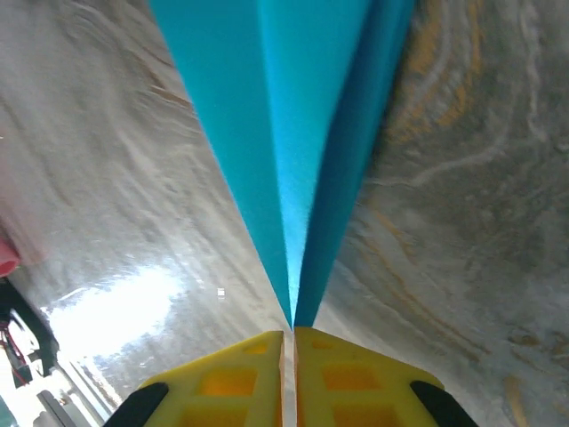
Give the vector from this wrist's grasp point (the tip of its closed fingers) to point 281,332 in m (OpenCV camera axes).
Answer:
(-0.002, -0.005, -0.005)

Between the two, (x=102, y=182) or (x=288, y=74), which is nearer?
(x=288, y=74)

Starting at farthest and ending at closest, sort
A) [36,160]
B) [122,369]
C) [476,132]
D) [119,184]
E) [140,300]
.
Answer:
[122,369]
[36,160]
[140,300]
[119,184]
[476,132]

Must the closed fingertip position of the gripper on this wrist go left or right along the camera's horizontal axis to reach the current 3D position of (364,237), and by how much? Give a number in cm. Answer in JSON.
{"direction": "right", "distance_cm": 1.9}

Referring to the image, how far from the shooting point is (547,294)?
0.069m

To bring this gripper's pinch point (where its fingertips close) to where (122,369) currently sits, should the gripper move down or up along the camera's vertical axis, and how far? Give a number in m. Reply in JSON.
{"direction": "down", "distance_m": 0.066}

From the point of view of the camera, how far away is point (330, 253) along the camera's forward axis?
9.1cm

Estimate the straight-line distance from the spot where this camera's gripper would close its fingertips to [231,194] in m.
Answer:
0.050

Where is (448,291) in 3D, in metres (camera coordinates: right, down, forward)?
(0.038, 0.018, 0.081)

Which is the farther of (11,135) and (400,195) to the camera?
(11,135)

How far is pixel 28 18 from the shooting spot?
15.6 centimetres

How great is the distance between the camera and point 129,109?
0.133 metres

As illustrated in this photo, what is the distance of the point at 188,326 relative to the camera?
0.157m

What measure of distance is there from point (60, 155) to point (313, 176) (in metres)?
0.159

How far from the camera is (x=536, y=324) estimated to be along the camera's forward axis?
0.236 ft

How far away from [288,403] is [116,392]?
178 millimetres

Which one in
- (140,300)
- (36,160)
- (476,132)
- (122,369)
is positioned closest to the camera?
(476,132)

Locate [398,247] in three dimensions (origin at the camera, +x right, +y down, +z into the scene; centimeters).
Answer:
(2.8, 0.8, 8.5)

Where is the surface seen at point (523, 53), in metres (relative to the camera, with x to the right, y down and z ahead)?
(0.042, -0.028, 0.060)

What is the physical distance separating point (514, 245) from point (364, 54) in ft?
0.164

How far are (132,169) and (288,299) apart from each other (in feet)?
0.297

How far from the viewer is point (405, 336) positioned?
92 millimetres

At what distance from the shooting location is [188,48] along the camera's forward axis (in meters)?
0.104

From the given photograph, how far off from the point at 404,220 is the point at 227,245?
65 millimetres

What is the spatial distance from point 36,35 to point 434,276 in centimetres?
19.2

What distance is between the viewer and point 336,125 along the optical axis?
8.0 centimetres

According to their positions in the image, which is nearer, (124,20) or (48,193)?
(124,20)
